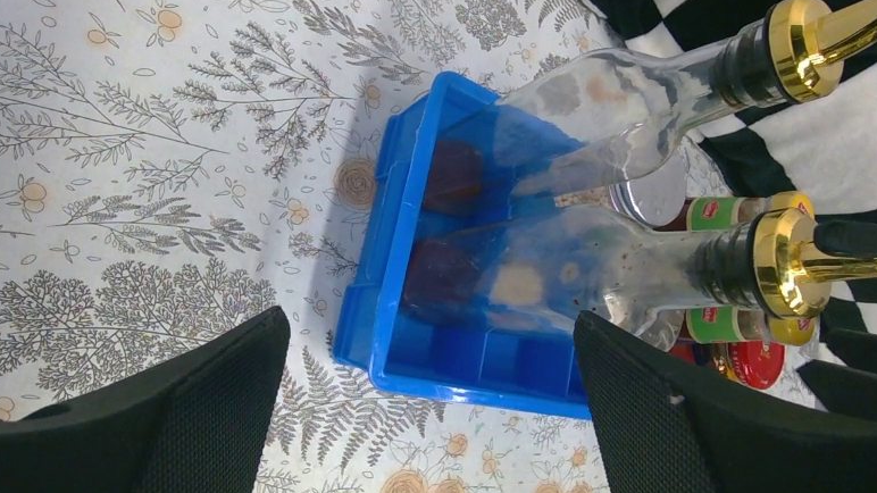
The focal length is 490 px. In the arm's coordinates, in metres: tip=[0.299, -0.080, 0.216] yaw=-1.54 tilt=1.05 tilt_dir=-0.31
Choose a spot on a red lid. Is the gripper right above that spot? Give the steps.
Red lid: pixel (757, 358)
Going straight down, the gripper lands at: (280, 303)
Error right in the image ≈ 0.318 m
Error up in the image ≈ -0.039 m
Image right, in the arm's axes = (cos(yaw), sin(yaw)) = (cos(-1.54), sin(-1.54)) = (0.031, -1.000)
Image up, in the arm's axes = (-sin(yaw), cos(yaw)) = (1.000, 0.031)
Move = error right * image right + error up * image up = 0.318 * (0.031, -1.000) + (-0.039) * (1.000, 0.031) = (-0.029, -0.319) m
New position = tip + move = (0.299, -0.080) + (-0.029, -0.319) = (0.270, -0.399) m
Length of the move = sqrt((-0.029)^2 + (-0.319)^2) = 0.320 m
Lined up (within 0.02 m)? 0.320 >= 0.02, so no
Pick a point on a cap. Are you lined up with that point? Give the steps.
Cap: pixel (646, 198)
Going straight down, the gripper lands at: (280, 303)
Error right in the image ≈ 0.173 m
Error up in the image ≈ 0.065 m
Image right, in the arm's axes = (cos(yaw), sin(yaw)) = (cos(-1.54), sin(-1.54)) = (0.031, -1.000)
Image up, in the arm's axes = (-sin(yaw), cos(yaw)) = (1.000, 0.031)
Move = error right * image right + error up * image up = 0.173 * (0.031, -1.000) + 0.065 * (1.000, 0.031) = (0.070, -0.171) m
New position = tip + move = (0.299, -0.080) + (0.070, -0.171) = (0.369, -0.251) m
Length of the move = sqrt(0.070^2 + (-0.171)^2) = 0.185 m
Lined up (within 0.02 m)? 0.185 >= 0.02, so no
